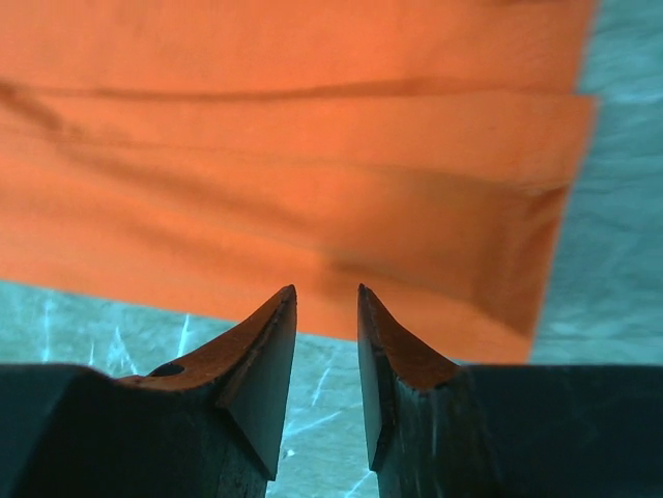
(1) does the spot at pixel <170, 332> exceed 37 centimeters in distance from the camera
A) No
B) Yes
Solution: A
